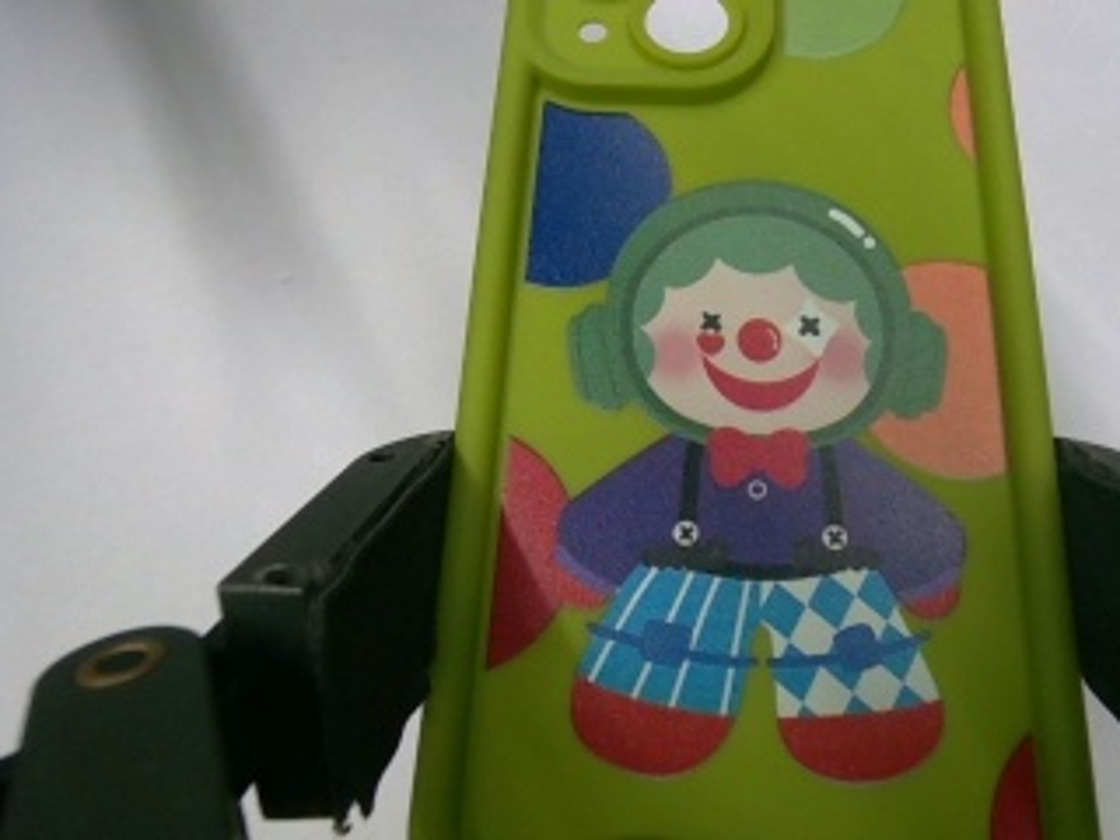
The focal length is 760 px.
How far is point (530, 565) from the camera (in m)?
0.082
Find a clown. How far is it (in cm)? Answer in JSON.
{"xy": [757, 533], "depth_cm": 8.2}
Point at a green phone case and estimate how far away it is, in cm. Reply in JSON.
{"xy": [757, 656], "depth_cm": 7.8}
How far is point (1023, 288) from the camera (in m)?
0.088
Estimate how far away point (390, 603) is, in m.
0.070
